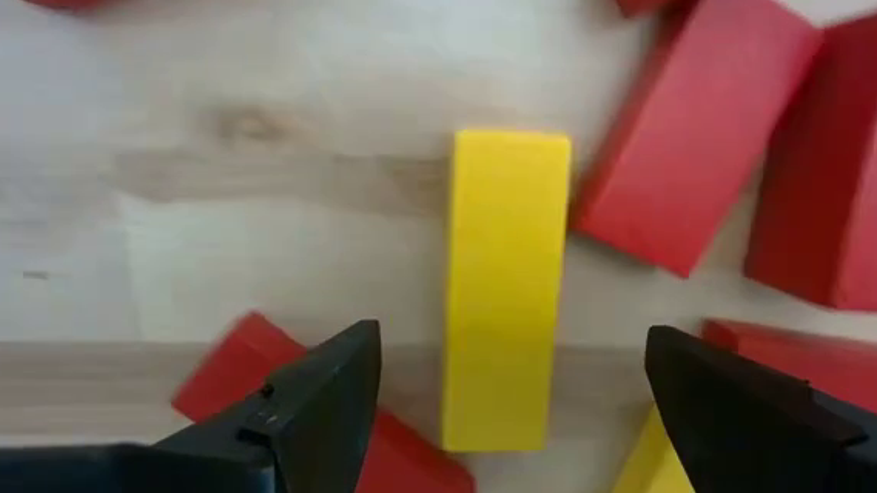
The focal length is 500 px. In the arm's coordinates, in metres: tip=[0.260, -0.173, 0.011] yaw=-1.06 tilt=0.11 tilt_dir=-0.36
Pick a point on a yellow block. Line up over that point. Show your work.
Yellow block: at (506, 282)
Where the gripper would land: (514, 344)
Error right in the image ≈ -0.002 m
Error up in the image ≈ 0.015 m
Image right, in the arm's axes = (cos(yaw), sin(yaw)) = (cos(-1.06), sin(-1.06)) = (0.489, -0.872)
Image up, in the arm's axes = (-sin(yaw), cos(yaw)) = (0.872, 0.489)
Move = error right * image right + error up * image up = -0.002 * (0.489, -0.872) + 0.015 * (0.872, 0.489) = (0.012, 0.009) m
Goal = tip + move = (0.260, -0.173) + (0.012, 0.009) = (0.272, -0.164) m
Length of the move = sqrt(0.012^2 + 0.009^2) = 0.015 m
Already lined up (within 0.02 m)? 0.015 < 0.02, so yes
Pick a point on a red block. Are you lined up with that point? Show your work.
Red block: at (692, 144)
Where the gripper would land: (514, 344)
Error right in the image ≈ 0.037 m
Error up in the image ≈ 0.044 m
Image right, in the arm's axes = (cos(yaw), sin(yaw)) = (cos(-1.06), sin(-1.06)) = (0.489, -0.872)
Image up, in the arm's axes = (-sin(yaw), cos(yaw)) = (0.872, 0.489)
Move = error right * image right + error up * image up = 0.037 * (0.489, -0.872) + 0.044 * (0.872, 0.489) = (0.056, -0.011) m
Goal = tip + move = (0.260, -0.173) + (0.056, -0.011) = (0.316, -0.184) m
Length of the move = sqrt(0.056^2 + (-0.011)^2) = 0.057 m
Lined up (within 0.02 m)? 0.057 >= 0.02, so no
